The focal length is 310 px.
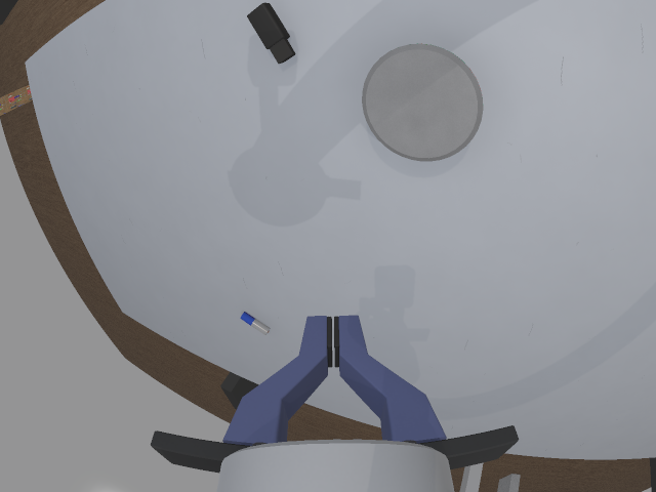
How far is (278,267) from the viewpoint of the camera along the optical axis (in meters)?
0.389

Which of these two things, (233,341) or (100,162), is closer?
(100,162)

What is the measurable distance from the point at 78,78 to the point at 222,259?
39.2 cm

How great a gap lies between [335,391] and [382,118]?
0.500 metres

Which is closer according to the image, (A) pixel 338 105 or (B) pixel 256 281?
(A) pixel 338 105

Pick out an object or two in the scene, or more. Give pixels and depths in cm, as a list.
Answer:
- can [422,103]: 18.4 cm
- battery [254,323]: 47.7 cm
- plug [272,32]: 20.8 cm

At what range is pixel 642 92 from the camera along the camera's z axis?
12.6cm

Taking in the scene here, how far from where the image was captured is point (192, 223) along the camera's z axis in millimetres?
408

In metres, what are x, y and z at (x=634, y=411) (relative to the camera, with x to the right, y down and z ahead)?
(0.545, 0.294, 0.294)

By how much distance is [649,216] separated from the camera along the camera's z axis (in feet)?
0.561

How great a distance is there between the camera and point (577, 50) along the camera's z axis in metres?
0.139

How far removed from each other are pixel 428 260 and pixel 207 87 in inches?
11.32

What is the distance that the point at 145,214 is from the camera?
447 millimetres

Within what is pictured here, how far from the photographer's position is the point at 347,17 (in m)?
0.193

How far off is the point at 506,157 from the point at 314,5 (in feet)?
0.643

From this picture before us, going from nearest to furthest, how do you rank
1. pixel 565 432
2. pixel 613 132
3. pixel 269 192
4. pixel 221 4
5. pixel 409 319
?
pixel 613 132 < pixel 221 4 < pixel 269 192 < pixel 409 319 < pixel 565 432

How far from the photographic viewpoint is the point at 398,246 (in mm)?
303

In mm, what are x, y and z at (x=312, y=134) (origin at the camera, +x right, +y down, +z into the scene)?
(-14, -100, 266)
